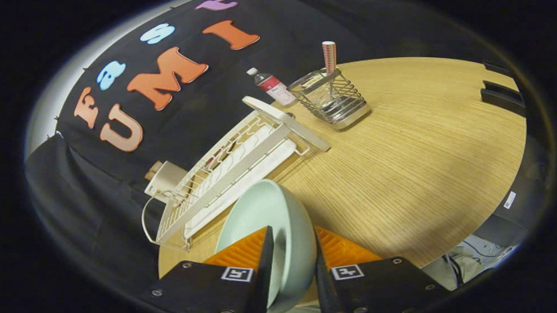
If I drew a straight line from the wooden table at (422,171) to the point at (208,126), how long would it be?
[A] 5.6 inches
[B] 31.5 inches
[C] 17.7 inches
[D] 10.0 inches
B
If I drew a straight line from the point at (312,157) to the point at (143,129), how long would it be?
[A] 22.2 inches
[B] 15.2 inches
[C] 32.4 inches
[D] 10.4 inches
C
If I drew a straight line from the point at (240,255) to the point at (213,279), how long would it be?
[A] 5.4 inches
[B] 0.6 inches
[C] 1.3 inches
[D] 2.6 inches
C
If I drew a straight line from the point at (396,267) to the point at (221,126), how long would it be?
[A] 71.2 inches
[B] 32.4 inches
B
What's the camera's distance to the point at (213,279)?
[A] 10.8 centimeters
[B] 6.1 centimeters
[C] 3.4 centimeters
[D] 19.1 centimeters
B
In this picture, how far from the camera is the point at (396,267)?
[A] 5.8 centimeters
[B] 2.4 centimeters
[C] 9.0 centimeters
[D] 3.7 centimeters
A
